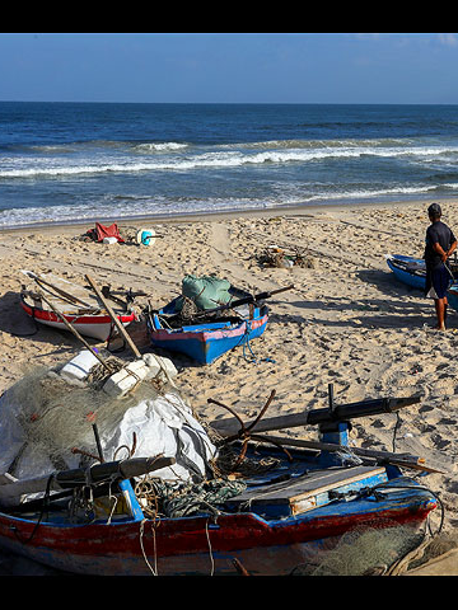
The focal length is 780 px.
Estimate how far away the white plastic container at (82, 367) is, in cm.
570.3
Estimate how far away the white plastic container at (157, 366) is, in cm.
583.2
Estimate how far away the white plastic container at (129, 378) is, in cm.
550.0
